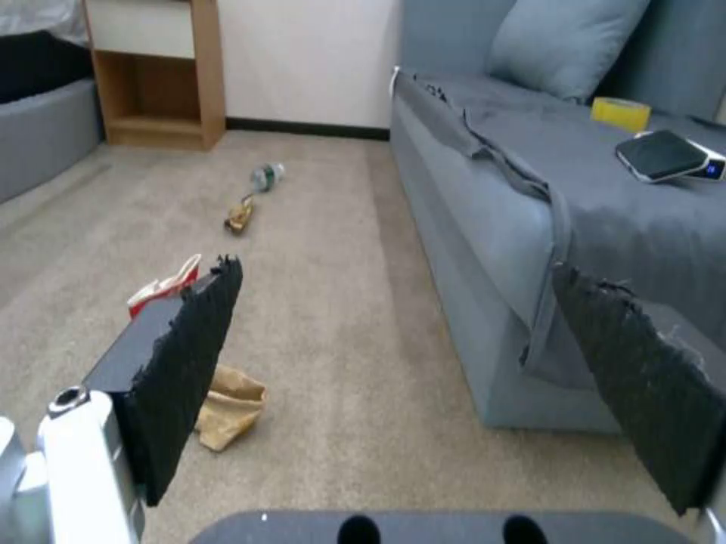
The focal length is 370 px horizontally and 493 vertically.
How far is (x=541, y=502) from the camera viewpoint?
1.728 feet

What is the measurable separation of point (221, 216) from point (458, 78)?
87.2 centimetres

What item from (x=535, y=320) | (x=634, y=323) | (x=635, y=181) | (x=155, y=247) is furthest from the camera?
(x=155, y=247)

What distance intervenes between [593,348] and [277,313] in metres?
0.739

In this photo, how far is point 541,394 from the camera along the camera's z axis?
57.4 centimetres

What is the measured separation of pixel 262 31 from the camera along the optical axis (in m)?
1.700

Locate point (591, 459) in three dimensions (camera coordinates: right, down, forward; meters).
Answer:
(0.361, 0.224, 0.583)

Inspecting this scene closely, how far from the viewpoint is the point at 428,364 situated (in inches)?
28.30

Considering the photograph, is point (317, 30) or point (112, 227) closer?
point (112, 227)

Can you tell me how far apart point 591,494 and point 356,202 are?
932 mm

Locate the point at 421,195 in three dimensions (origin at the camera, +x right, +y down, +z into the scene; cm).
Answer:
(16.3, -16.5, 105.4)

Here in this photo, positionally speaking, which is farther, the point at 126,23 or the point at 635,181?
the point at 126,23

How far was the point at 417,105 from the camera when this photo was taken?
106.7cm

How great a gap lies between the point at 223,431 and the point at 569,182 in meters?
0.555

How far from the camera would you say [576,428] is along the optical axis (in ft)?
1.993

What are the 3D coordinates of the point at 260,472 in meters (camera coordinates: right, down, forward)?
(-0.149, 0.216, 0.524)

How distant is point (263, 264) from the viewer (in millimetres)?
931

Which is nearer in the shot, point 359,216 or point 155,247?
point 155,247

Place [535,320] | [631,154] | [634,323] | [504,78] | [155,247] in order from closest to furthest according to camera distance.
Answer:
[634,323] → [535,320] → [631,154] → [155,247] → [504,78]

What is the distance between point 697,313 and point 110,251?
114.2 centimetres

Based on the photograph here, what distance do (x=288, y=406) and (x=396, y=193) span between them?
2.908ft

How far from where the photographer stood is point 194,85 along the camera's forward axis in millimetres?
1655

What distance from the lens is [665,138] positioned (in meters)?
0.620
